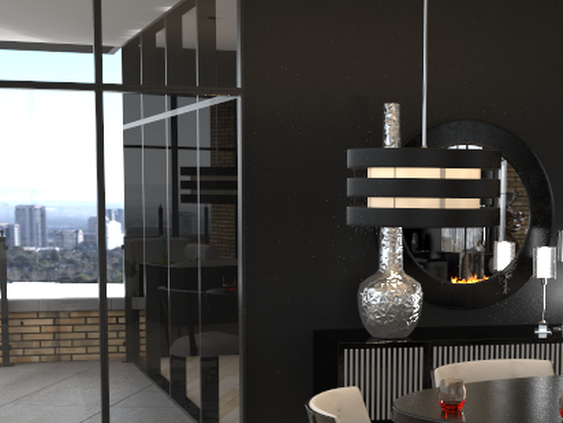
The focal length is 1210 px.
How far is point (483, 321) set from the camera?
6.81 metres

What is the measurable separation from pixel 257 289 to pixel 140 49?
1380 mm

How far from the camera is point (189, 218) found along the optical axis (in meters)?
6.47

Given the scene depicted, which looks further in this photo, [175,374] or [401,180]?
[175,374]

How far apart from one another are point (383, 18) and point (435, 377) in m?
2.45

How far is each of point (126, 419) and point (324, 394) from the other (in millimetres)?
2349

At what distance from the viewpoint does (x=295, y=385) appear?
6611mm

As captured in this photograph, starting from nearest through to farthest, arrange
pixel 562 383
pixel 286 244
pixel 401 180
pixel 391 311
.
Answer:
pixel 401 180 < pixel 562 383 < pixel 391 311 < pixel 286 244

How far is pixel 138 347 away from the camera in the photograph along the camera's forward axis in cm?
643

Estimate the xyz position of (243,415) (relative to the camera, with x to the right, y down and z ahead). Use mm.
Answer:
(-205, 1101, 6498)

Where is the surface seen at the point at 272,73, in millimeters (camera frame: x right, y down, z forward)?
(-40, -725, 6550)

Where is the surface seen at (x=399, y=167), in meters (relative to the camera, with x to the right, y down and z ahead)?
(0.39, -0.14, 3.97)

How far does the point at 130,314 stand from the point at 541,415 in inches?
114

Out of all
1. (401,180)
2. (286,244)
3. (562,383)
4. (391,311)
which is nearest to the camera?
(401,180)

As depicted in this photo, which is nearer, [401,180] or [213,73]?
[401,180]

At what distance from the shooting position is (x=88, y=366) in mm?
6382

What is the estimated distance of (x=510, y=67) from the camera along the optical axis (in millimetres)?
6806

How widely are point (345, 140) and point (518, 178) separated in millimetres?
1031

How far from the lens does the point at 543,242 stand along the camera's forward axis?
6839 mm

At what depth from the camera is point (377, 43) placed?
6.66m

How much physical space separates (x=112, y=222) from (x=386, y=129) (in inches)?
58.9

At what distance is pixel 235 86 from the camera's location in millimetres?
6507
